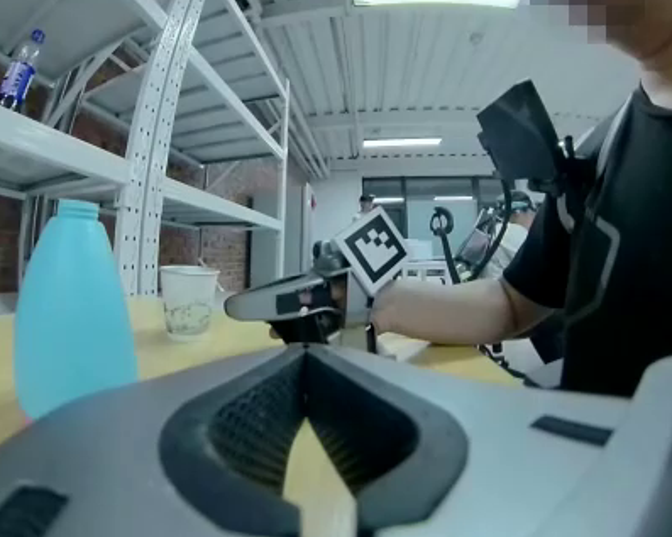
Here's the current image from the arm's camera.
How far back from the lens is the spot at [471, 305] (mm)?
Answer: 311 mm
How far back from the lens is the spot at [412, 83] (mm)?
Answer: 2545 mm
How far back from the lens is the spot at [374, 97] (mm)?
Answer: 2860 mm
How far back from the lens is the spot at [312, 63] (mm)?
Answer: 2171 mm
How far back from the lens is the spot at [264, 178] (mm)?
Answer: 2751 mm
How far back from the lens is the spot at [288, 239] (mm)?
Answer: 2277 mm
